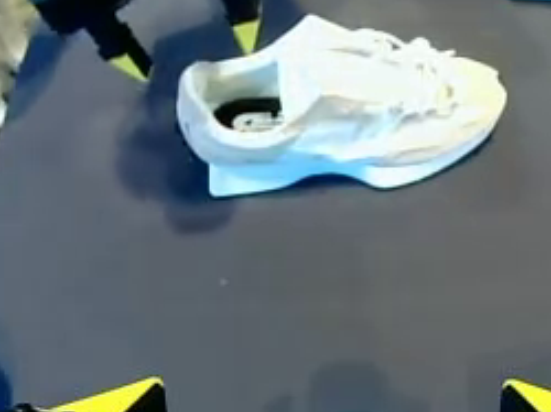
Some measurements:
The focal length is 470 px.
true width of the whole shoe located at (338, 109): 12.8 cm
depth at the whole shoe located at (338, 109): 32.7 cm
